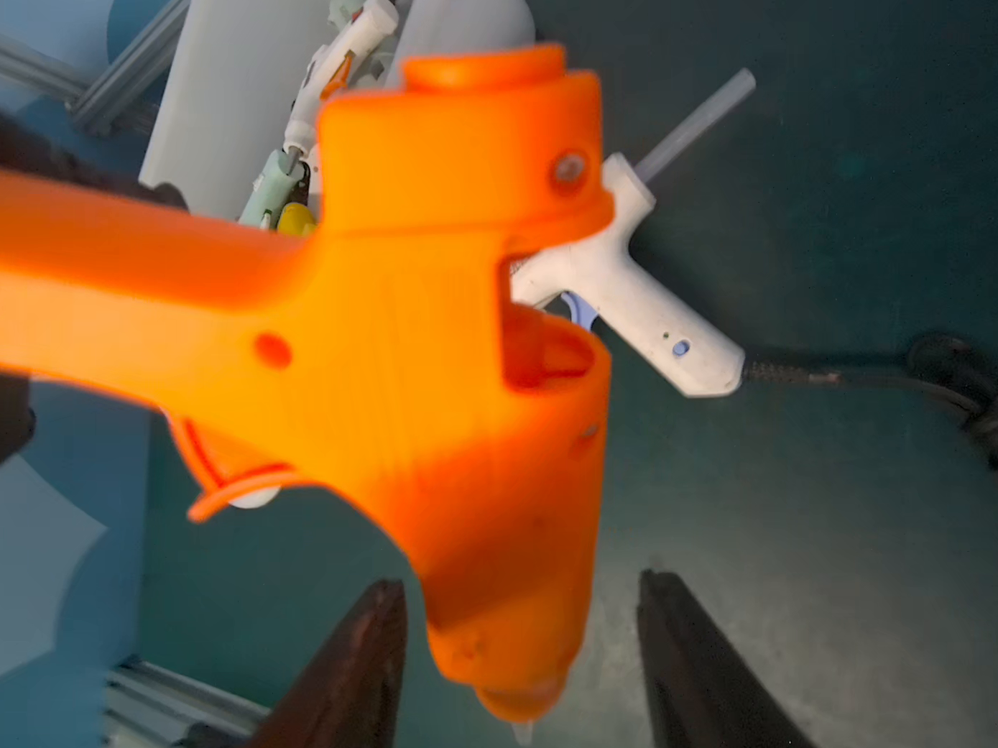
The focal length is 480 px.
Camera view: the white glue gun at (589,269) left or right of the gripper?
right

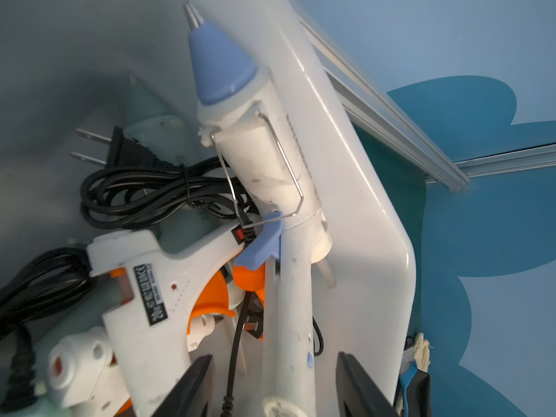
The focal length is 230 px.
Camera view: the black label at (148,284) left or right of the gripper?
left

